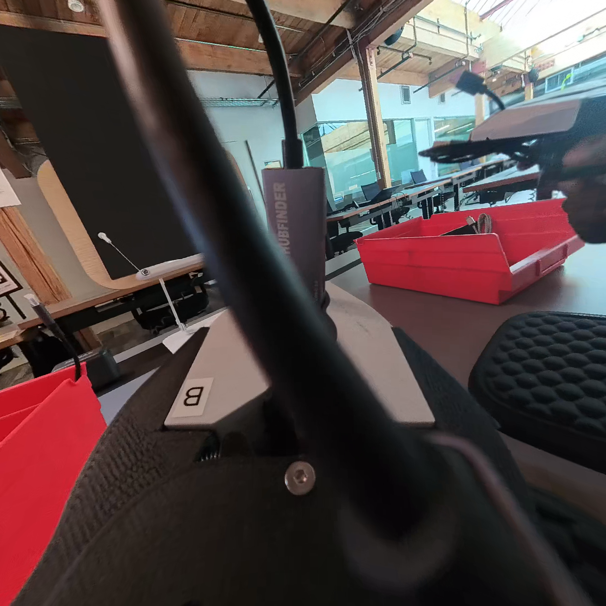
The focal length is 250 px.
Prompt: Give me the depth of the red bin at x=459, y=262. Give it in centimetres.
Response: 36.5 cm

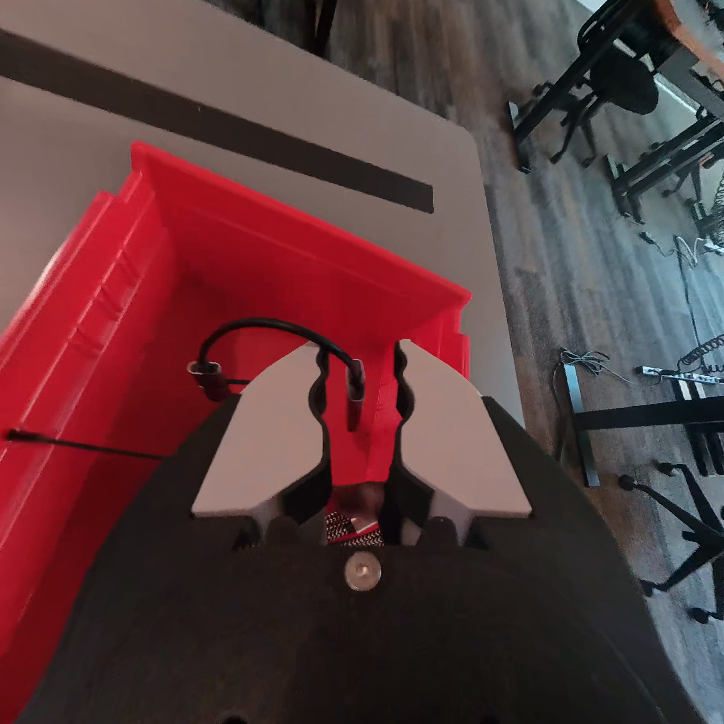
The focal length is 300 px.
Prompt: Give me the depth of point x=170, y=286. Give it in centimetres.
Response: 22.2 cm

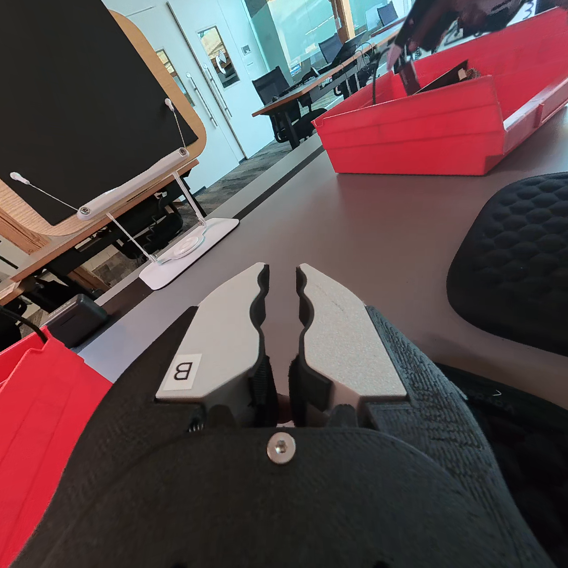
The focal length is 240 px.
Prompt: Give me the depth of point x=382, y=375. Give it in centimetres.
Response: 6.8 cm

